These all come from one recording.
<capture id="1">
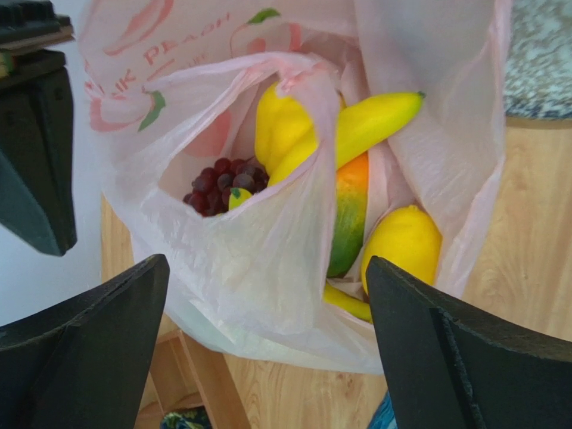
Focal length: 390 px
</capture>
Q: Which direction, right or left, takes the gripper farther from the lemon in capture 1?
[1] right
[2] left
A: [2] left
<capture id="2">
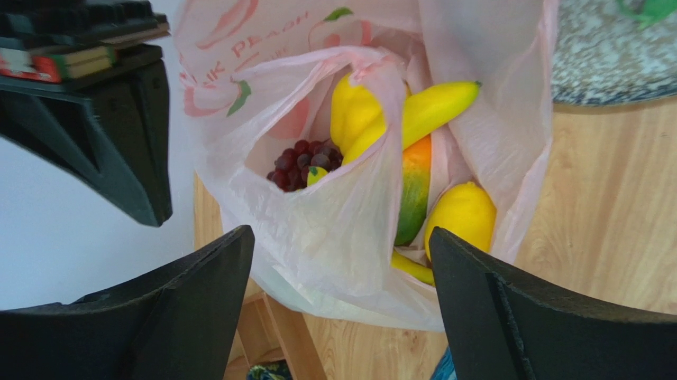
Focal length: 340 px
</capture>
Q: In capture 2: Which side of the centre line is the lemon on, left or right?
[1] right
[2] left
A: [1] right
